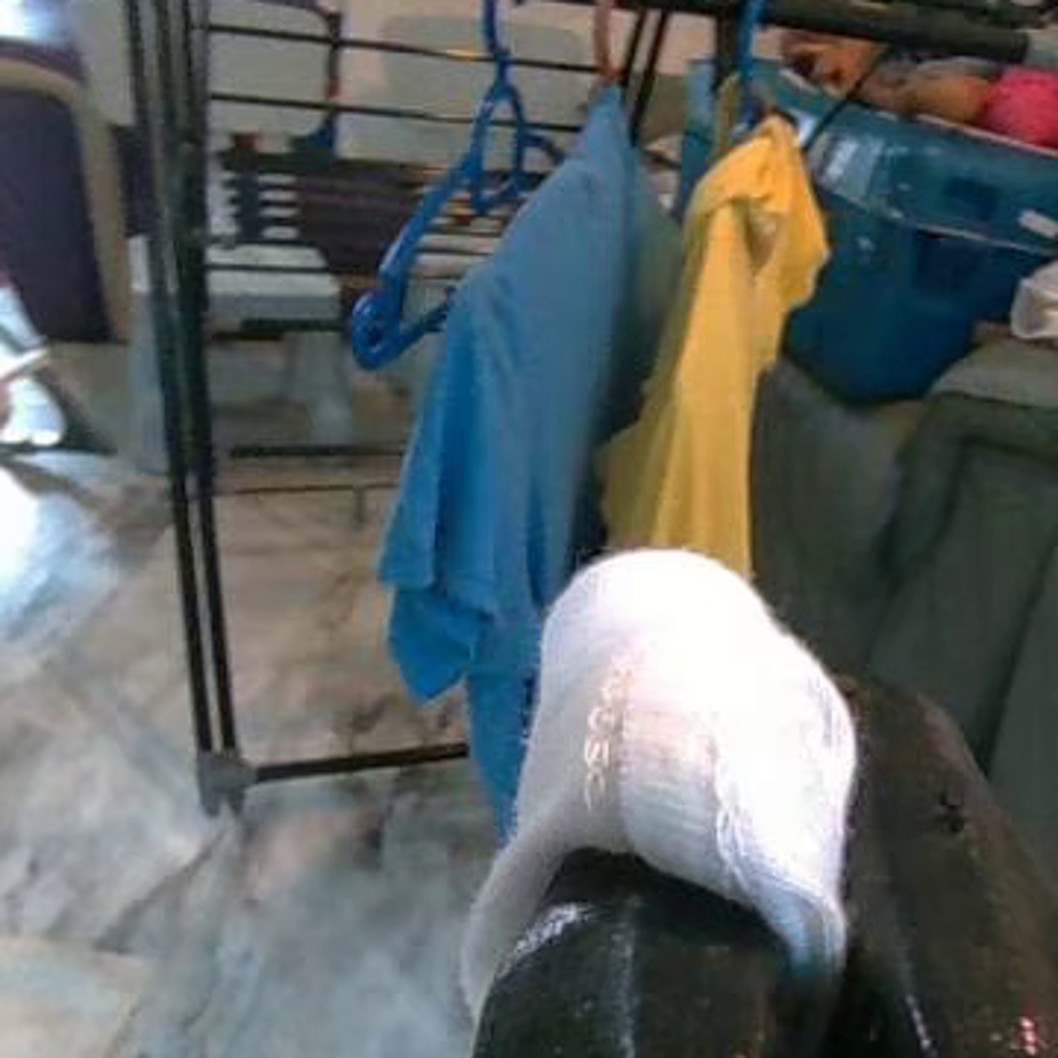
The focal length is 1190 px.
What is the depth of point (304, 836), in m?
1.227
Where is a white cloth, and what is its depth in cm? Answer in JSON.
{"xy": [692, 745], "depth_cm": 6.4}
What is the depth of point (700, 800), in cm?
6.2
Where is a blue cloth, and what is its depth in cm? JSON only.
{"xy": [456, 583], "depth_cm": 58.7}
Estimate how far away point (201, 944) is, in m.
1.098
